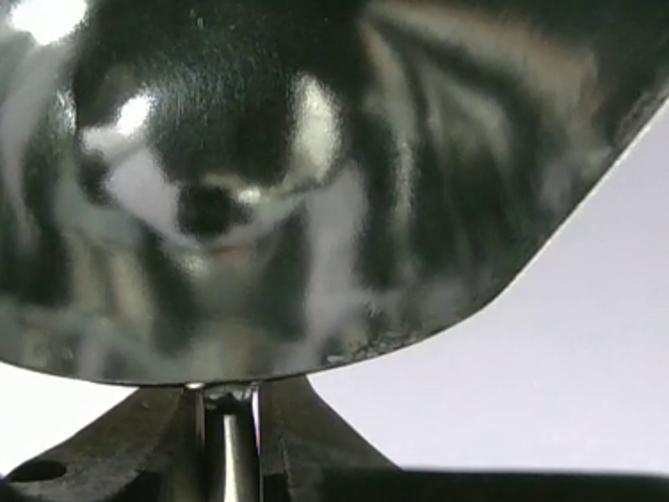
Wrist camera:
Input: Camera-to-spot at (559, 321) range? A rough figure will do.
Output: 25 inches
Input: camera to the spot at (459, 372) distance pls
A rough figure will do.
Output: 27 inches
Input: Going by depth from the camera, is the spot at (422, 388) the nearer one relative to the spot at (283, 412)? Return a boolean.
Output: false
Input: From this vantage point, how far off is the spot at (568, 267)? A rough figure will do.
Output: 25 inches
Input: i need the depth for the spot at (563, 435)
A rough figure will do.
Output: 25 inches
Input: Taking depth into account, what's the distance between the spot at (568, 267) and the spot at (459, 372)? A rough figure will do.
Output: 6 inches
Input: need distance the spot at (559, 321) to the spot at (563, 435)
A rough figure will do.
Output: 4 inches
Input: How far is the spot at (639, 444) located from the spot at (422, 388)? A rough figure will do.
Output: 8 inches
